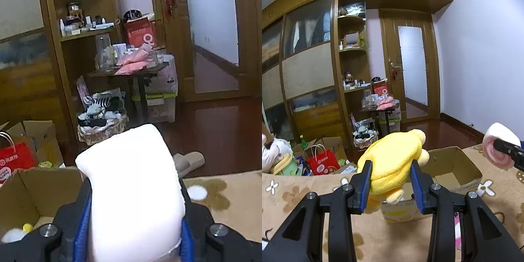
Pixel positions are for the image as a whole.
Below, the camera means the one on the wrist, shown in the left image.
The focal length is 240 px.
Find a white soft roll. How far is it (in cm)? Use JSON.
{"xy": [134, 208], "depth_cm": 9.3}
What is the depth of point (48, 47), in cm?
130.3
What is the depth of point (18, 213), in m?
0.34
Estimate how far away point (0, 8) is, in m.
1.13
